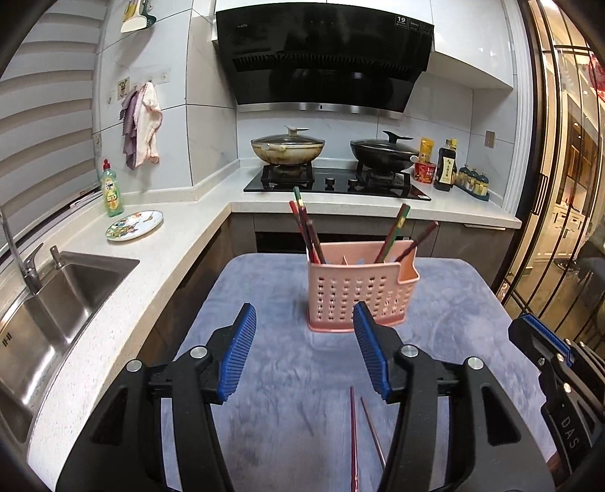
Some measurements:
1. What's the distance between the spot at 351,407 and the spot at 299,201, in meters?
~0.314 m
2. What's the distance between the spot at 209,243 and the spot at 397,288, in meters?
~0.497 m
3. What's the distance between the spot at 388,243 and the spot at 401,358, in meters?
~0.311 m
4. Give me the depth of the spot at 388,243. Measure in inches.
~14.3 in
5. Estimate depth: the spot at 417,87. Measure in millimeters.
~995 mm
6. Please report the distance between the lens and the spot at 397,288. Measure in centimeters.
~35.0 cm
